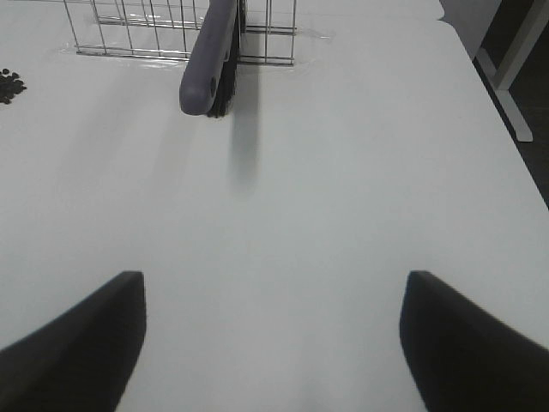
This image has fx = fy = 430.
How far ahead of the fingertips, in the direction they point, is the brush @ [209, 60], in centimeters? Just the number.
27.2
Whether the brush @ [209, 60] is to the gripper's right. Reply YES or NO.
NO.
